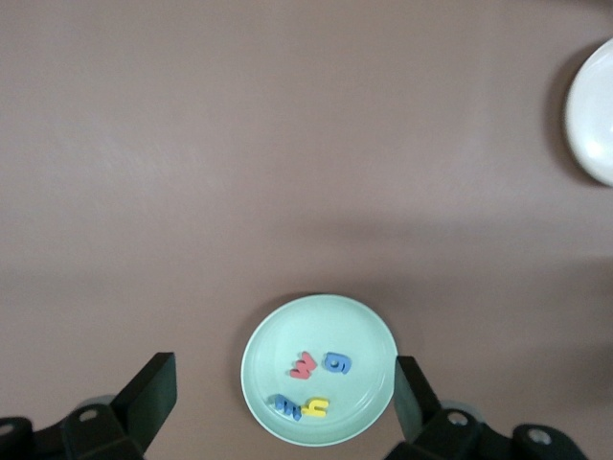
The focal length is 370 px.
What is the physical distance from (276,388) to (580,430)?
1.521 feet

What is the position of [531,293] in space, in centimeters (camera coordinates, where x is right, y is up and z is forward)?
(31.1, -8.4, 51.7)

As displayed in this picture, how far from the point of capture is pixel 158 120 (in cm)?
43.3

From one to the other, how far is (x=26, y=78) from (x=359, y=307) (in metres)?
0.47

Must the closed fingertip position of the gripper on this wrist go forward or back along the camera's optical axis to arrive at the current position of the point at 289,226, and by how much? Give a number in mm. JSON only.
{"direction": "forward", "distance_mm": 301}

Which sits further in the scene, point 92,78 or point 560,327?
point 560,327

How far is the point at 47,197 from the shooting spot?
0.43 metres

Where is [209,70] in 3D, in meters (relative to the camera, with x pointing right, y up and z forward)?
(-0.118, 0.193, 0.435)

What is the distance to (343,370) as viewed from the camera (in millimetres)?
480

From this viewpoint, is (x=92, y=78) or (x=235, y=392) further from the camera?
(x=235, y=392)

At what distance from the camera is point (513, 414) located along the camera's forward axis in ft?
1.75

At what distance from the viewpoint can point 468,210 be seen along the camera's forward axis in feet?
1.62

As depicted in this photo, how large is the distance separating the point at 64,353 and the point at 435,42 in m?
0.60

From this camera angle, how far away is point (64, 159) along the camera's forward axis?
1.393 feet

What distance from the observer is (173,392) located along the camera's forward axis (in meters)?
0.15

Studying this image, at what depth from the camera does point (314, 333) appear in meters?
0.48

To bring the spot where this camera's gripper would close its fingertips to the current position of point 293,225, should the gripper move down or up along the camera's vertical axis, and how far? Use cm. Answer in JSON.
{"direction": "up", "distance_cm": 7.3}

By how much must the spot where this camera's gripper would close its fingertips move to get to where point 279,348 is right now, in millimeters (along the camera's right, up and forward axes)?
(-28, -83, 309)

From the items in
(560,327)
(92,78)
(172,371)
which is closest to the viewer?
(172,371)

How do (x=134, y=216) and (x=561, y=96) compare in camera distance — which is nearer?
(x=134, y=216)

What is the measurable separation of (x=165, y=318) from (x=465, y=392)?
420 mm

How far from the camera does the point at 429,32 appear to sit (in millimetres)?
463

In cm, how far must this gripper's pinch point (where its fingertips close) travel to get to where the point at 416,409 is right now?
6.4

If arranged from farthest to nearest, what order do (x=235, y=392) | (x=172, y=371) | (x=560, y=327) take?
(x=560, y=327) → (x=235, y=392) → (x=172, y=371)

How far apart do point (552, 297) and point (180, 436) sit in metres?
0.54

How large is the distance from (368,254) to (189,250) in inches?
8.84

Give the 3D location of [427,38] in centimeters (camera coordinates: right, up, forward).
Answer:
(14.9, 24.6, 46.4)
